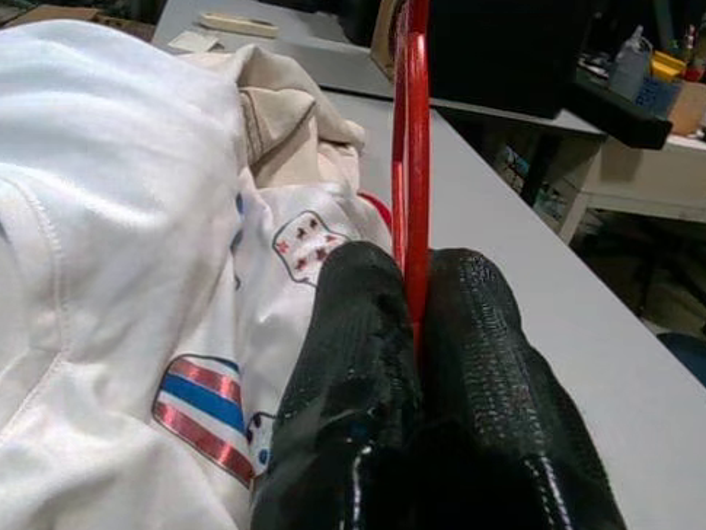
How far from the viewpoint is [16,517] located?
15.5 cm

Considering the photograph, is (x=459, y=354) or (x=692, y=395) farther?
(x=692, y=395)

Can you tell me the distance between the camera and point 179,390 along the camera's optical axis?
0.204 meters

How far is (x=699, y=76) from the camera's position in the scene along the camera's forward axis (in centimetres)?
99.1

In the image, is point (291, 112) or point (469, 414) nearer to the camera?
point (469, 414)

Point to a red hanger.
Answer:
[411, 115]

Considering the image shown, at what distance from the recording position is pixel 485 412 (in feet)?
0.205

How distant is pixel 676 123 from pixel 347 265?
1.124 meters

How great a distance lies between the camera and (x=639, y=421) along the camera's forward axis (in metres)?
0.343

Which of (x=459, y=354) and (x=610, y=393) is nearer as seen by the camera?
(x=459, y=354)

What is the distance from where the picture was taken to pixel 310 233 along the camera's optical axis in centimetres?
23.9

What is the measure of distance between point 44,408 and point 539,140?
91.9 centimetres

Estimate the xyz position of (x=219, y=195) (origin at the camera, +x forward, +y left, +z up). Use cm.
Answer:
(22.1, 5.0, 2.6)

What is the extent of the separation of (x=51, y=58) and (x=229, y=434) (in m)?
0.161

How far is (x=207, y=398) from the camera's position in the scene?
0.205 m

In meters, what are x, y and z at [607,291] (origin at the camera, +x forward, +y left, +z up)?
(0.478, -0.206, -0.022)

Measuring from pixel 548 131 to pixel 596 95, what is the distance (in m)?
0.120

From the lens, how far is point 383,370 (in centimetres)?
6.2
